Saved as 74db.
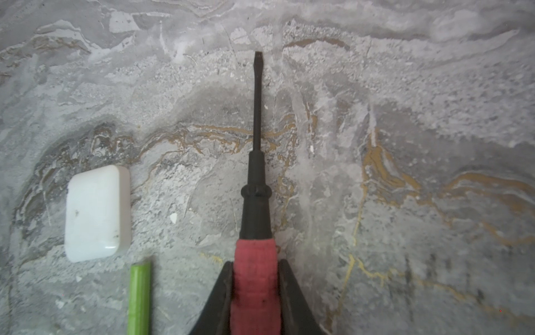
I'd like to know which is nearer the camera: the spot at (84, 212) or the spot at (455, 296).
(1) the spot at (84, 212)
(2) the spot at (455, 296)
2
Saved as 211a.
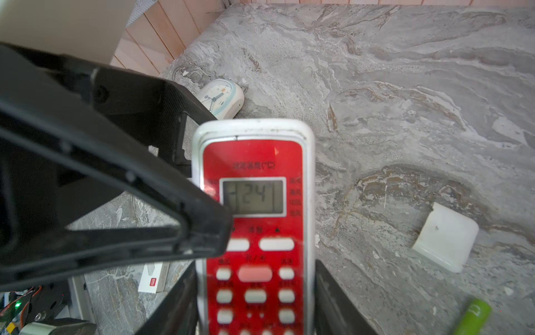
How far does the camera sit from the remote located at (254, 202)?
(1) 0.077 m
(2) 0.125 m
1
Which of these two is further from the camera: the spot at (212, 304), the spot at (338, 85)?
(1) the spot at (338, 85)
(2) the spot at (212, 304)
1
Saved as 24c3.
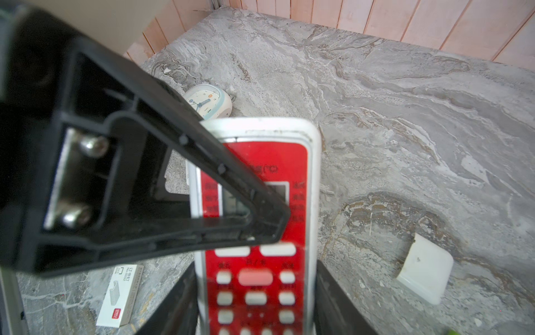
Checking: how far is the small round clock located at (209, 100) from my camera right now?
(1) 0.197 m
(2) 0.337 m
2
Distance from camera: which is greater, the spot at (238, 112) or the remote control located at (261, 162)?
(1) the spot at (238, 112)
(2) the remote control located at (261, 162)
1
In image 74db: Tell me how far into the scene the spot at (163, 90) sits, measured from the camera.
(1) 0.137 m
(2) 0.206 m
1
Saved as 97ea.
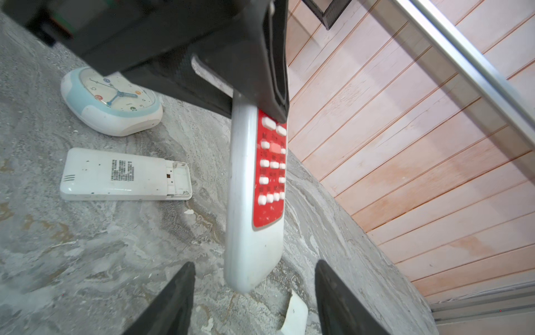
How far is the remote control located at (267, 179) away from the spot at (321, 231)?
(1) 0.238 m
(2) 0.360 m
2
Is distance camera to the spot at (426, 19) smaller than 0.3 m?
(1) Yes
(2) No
2
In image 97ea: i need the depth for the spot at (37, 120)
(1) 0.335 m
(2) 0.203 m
2
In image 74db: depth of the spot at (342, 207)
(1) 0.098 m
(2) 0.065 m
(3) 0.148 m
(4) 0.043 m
1
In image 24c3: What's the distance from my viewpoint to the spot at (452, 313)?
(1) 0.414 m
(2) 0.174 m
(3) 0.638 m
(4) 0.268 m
2
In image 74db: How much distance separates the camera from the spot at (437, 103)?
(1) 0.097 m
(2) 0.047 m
1
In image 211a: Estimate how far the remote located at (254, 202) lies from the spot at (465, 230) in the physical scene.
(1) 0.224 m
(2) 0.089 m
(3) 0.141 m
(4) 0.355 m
1
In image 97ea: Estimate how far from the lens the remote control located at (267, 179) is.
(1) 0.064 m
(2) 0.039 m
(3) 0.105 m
3
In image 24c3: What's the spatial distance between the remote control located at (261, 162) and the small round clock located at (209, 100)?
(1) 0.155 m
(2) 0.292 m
2
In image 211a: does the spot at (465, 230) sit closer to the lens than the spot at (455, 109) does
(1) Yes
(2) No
1
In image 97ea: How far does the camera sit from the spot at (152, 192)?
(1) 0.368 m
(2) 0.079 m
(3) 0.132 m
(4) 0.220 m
4
